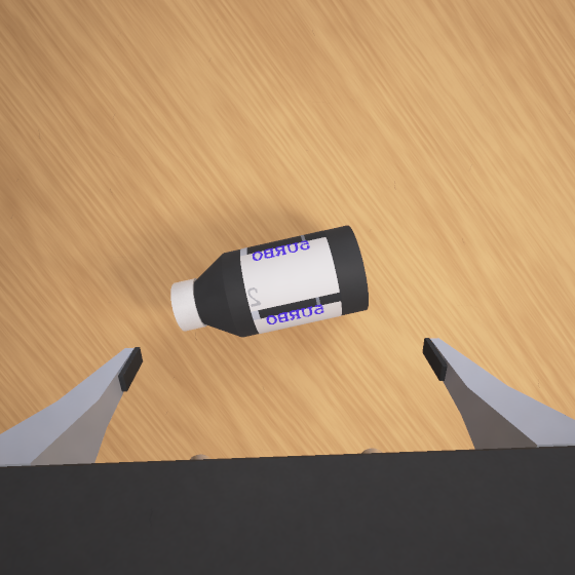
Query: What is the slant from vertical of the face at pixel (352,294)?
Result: 61°
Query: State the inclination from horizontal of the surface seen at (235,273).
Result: 29°
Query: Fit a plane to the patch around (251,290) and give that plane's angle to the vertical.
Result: 85°
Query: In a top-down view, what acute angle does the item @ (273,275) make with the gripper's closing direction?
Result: 11°
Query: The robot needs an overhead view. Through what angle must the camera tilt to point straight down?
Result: 4°
